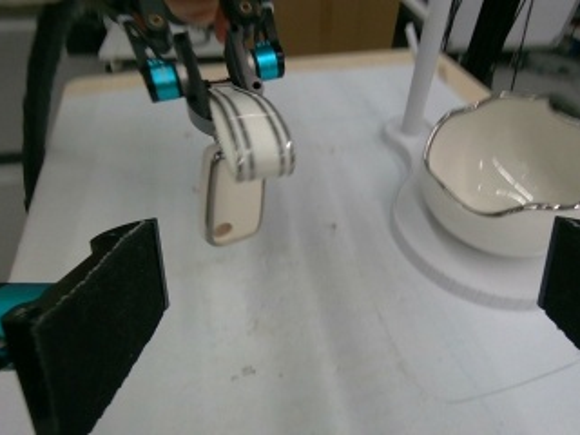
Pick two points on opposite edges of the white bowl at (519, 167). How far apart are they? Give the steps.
Real size ≈ 12.5 cm
Opposite edges: (484, 249), (548, 103)
Apparent size = sqrt((548 - 484)^2 + (249 - 103)^2) = 159 px
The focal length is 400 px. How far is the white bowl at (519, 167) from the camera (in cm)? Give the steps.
Depth = focal length * real size / apparent size = 400 * 12.5 / 159 = 31.4 cm
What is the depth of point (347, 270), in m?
0.317
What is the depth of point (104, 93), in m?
0.510
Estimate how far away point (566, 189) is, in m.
0.288
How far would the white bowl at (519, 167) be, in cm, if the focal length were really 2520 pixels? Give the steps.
Depth = focal length * real size / apparent size = 2520 * 12.5 / 159 = 198.1 cm
